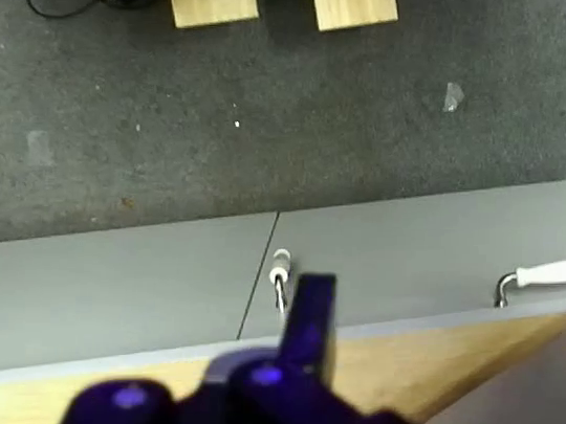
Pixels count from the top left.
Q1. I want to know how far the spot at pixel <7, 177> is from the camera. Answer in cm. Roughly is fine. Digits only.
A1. 167

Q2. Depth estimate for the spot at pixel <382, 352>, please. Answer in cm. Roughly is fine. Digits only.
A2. 60

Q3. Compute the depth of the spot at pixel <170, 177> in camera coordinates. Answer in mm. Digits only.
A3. 1642

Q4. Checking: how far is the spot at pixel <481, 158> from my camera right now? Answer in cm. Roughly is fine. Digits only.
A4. 157

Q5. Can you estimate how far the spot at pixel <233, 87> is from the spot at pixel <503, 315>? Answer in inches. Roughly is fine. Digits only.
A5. 43

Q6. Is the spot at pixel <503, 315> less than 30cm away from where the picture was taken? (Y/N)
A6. N

